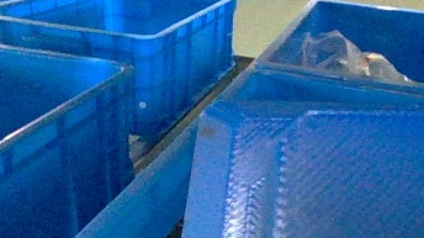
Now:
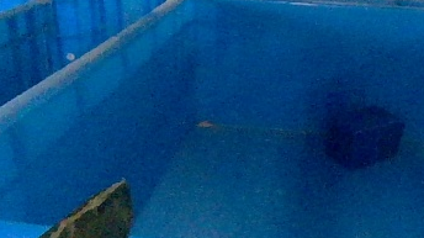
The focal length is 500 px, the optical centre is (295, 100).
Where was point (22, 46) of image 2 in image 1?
[105, 113]
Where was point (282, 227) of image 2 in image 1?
out of view
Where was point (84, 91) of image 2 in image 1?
[157, 193]
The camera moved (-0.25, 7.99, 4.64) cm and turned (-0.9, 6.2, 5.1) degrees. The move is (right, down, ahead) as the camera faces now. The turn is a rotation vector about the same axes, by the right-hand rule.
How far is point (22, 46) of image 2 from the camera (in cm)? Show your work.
In image 1: (105, 113)
Lens distortion: small
Without the rotation = (105, 113) rotated by (0.9, -6.2, -5.1) degrees = (42, 126)
Parallax in y = 126 - 46 = 80 px
Pixels from centre = 126 - 100 = 26 px
Depth = (focal length * move down - pixels from centre * move ahead) / parallax = (500 * 7.99 - 26 * 4.64) / 80 = (3995 - 120.64) / 80 = 3874.36 / 80 = 48.4 cm
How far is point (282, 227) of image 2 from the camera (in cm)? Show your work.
In image 1: out of view, so can't triangulate
Depth ~ 44.1 cm
